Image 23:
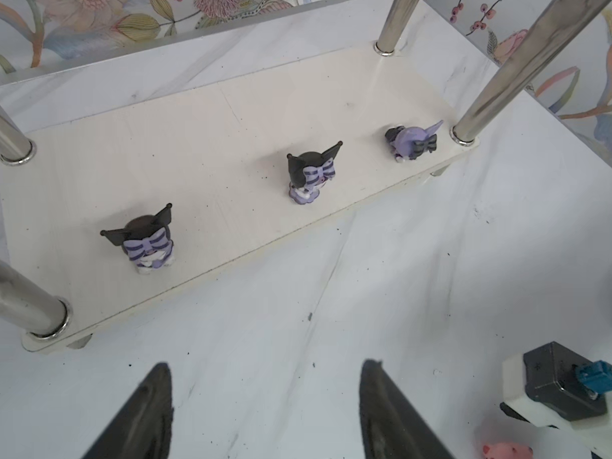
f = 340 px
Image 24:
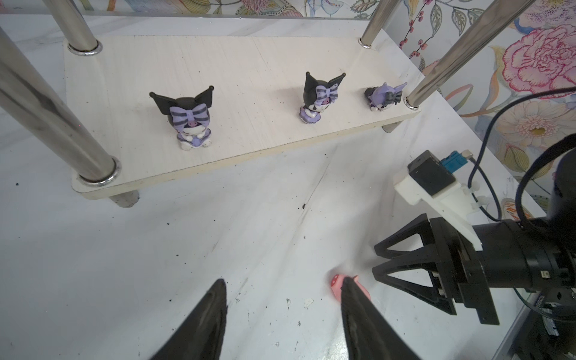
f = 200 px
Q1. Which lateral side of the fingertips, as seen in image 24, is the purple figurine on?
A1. Right

